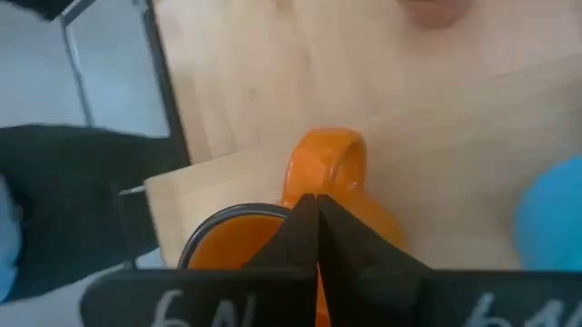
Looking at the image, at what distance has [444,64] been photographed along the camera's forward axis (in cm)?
29.6

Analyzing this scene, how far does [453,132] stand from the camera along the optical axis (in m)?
0.169

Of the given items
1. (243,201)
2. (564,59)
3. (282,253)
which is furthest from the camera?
(243,201)

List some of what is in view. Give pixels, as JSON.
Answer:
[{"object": "handle", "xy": [327, 163]}]

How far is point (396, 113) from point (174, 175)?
210 mm

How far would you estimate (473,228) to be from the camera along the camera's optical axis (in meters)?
0.168

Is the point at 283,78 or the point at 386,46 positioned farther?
the point at 283,78

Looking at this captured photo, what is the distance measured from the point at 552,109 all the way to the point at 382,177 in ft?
0.302

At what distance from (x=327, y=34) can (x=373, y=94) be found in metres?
0.092

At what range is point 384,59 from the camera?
323mm

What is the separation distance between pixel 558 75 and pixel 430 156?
7.0 cm

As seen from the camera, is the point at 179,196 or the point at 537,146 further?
the point at 179,196

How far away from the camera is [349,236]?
0.243 ft

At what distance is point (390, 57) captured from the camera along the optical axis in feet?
1.049

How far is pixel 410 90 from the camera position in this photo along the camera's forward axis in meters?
0.314

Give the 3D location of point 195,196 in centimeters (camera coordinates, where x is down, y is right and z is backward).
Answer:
(3.2, -8.8, -27.5)

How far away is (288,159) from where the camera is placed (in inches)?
8.79

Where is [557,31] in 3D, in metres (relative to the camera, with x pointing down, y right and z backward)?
(-0.113, 0.232, -0.253)
